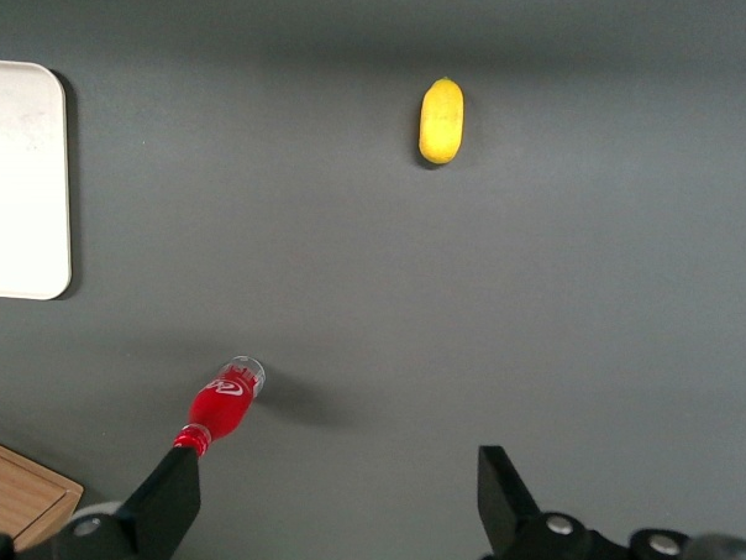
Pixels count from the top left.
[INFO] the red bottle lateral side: left
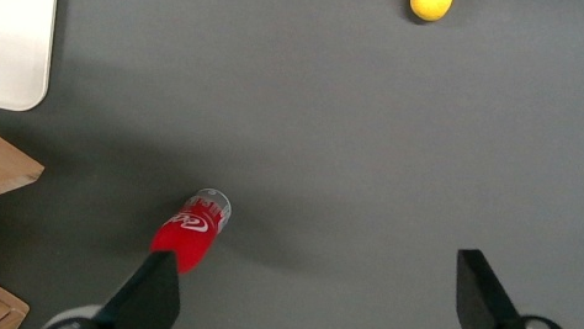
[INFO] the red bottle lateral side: left
